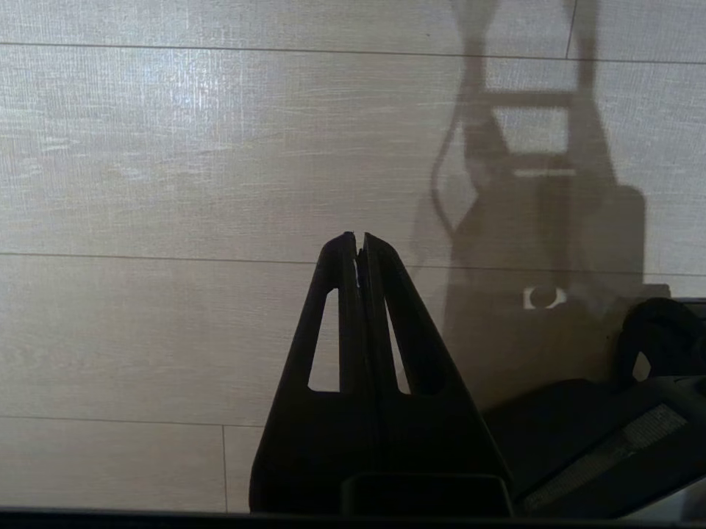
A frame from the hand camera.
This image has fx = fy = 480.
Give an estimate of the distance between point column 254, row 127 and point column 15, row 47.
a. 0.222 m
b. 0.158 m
a.

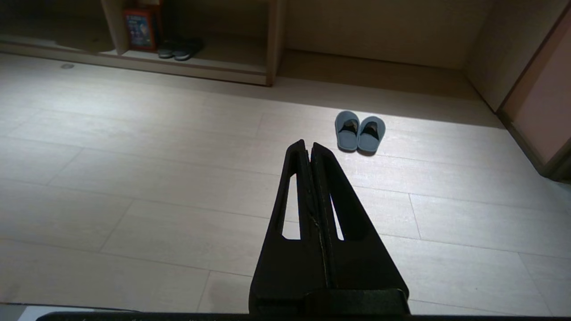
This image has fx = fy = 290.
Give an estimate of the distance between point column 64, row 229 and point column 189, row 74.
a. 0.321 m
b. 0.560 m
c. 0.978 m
c.

